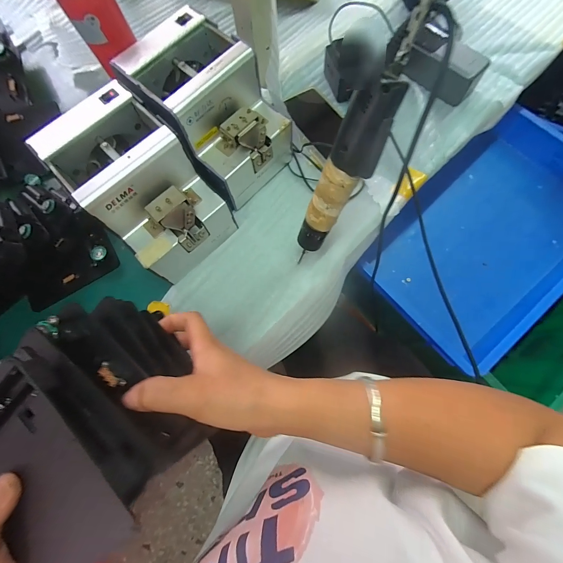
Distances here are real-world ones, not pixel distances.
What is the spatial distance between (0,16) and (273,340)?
2.514 feet

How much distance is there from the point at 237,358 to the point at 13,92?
0.576 metres

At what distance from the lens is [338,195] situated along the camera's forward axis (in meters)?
0.296

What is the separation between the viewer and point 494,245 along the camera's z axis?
25.44 inches

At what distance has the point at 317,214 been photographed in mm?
321

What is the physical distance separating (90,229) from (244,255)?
223 mm

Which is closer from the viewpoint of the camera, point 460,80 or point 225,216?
point 225,216

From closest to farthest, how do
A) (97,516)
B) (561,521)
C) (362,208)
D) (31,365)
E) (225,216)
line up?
(561,521) → (31,365) → (97,516) → (225,216) → (362,208)

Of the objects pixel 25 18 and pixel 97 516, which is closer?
pixel 97 516

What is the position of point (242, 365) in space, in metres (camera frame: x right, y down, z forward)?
(-0.033, 0.070, 0.241)

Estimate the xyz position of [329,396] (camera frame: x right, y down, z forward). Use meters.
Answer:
(0.037, 0.090, 0.226)

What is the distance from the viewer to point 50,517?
0.221 metres

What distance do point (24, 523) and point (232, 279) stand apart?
290mm

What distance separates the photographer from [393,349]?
2.688 feet

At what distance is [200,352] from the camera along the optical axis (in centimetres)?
24.2

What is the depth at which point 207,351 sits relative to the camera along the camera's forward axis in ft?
0.799

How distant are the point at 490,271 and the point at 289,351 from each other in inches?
20.08

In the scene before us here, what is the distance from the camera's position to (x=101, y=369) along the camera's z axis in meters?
0.215

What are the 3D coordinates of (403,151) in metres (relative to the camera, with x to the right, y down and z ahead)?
(0.186, -0.198, 0.442)

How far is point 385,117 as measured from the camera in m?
0.239

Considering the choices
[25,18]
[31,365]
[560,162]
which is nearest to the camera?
[31,365]

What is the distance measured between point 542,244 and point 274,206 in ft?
2.052
